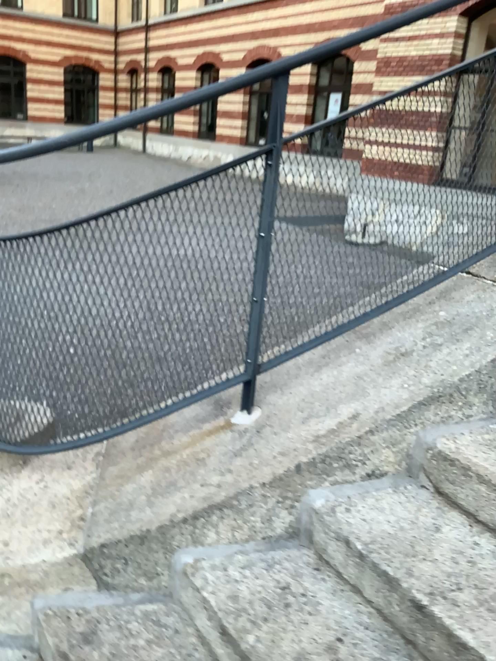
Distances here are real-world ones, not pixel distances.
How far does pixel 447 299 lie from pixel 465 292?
79 mm

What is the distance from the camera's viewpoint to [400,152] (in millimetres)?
1587

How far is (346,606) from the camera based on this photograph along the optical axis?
1.28m

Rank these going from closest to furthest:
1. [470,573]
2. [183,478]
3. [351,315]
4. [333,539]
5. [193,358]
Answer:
[470,573] < [333,539] < [183,478] < [193,358] < [351,315]

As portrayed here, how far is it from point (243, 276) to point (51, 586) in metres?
0.96

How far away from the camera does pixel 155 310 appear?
5.12ft

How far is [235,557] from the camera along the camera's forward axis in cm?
143

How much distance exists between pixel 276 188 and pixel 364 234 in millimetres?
313

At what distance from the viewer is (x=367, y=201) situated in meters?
1.60

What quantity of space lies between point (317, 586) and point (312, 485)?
0.25m

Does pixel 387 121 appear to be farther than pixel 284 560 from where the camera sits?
Yes

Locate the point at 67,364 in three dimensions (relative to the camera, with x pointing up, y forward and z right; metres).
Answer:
(-0.12, 1.61, -0.52)

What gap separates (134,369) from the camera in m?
1.62

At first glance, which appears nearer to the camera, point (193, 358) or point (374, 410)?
point (374, 410)

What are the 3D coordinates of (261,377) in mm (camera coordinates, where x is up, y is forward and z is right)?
(-178, 1831, 46)

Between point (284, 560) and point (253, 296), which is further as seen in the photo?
point (253, 296)

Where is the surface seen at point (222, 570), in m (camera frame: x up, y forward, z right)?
(-0.62, 1.39, -0.06)

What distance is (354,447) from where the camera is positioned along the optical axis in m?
1.50

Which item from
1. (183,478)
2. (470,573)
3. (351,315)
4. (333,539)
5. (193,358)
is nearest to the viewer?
(470,573)

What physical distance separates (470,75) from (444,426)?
3.29 ft

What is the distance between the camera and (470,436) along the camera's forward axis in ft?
5.02

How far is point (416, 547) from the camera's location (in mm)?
1327

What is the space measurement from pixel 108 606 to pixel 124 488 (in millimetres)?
297
